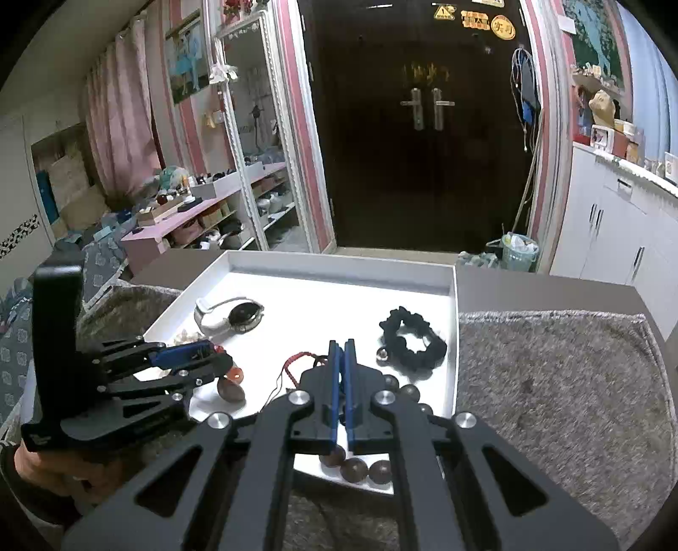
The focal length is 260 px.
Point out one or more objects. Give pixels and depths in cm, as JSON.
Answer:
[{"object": "dark double door", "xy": [424, 127], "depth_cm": 134.2}, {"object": "cloth", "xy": [551, 373], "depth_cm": 17.9}]

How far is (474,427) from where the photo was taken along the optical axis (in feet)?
0.199

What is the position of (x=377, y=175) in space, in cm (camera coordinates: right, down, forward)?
(25.2, -68.4, 163.1)

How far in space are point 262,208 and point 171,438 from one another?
76.49 inches

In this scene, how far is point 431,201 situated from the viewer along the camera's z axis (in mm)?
1616

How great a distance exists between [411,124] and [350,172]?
21.07 inches

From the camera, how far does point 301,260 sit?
0.349m

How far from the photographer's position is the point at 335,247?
2017 mm

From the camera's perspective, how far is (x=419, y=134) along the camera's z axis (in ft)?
4.532

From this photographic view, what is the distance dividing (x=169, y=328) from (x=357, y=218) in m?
1.701

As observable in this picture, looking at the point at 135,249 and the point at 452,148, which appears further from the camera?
the point at 452,148

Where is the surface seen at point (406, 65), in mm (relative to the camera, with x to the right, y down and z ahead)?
(400, -1273, 1138)

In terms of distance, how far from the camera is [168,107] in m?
1.355

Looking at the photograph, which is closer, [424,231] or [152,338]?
[152,338]

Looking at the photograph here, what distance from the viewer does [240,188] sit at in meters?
1.549

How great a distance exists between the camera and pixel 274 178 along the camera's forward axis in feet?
6.778

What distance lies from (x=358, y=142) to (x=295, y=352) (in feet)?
5.283

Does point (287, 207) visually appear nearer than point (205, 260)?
No
